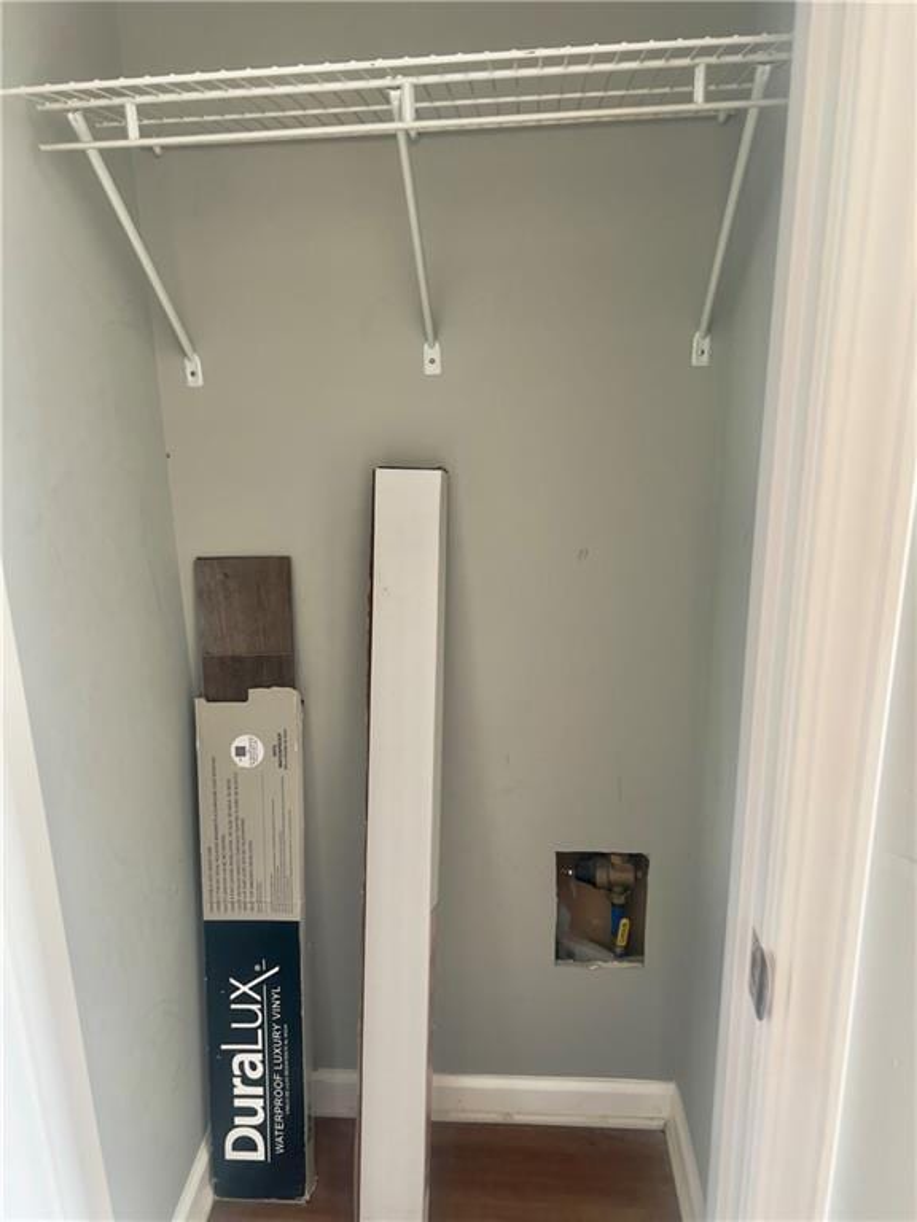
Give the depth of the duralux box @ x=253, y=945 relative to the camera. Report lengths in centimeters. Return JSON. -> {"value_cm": 167.7}
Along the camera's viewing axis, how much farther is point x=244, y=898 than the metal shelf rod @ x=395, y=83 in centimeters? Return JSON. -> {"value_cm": 54.8}
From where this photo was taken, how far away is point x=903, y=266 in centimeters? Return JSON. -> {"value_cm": 82.0}
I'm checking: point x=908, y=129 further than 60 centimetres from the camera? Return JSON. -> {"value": true}
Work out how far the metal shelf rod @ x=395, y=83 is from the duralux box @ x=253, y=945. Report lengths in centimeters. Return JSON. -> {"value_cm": 129.2}
